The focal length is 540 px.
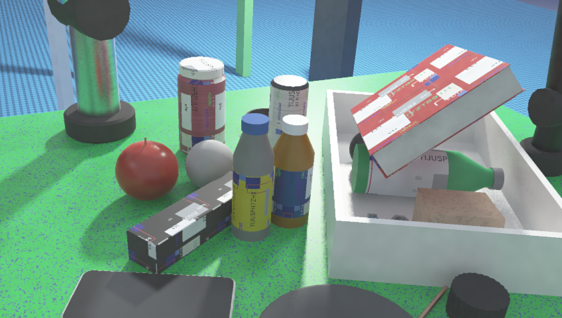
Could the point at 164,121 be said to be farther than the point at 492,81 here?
Yes

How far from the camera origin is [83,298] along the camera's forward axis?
1.725 ft

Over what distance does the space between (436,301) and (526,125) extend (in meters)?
0.57

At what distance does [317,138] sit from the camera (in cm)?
89.5

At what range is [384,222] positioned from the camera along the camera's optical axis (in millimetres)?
554

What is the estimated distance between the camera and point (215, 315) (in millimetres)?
516

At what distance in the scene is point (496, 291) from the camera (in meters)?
0.54

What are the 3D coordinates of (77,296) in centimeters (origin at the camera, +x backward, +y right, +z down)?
(-52.8, -19.8, 13.3)

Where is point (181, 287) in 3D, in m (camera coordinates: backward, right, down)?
(-0.547, -0.100, 0.130)

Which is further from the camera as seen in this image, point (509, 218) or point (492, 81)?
point (509, 218)

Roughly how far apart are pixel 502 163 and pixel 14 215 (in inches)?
25.55

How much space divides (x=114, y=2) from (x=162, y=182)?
27.9cm

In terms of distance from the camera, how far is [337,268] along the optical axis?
22.82 inches

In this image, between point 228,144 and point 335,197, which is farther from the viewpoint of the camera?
point 228,144

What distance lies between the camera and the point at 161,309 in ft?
1.70

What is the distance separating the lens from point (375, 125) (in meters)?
0.66

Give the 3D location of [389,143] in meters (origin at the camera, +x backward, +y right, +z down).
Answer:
(-0.575, 0.114, -0.016)

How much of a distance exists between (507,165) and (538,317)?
259 mm

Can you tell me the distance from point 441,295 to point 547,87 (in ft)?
1.34

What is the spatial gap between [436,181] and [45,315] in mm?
478

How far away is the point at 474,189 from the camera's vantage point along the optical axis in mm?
719

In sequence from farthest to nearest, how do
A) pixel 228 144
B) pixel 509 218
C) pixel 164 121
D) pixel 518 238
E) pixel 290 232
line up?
1. pixel 164 121
2. pixel 228 144
3. pixel 509 218
4. pixel 290 232
5. pixel 518 238

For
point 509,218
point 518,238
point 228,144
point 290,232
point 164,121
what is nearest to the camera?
point 518,238
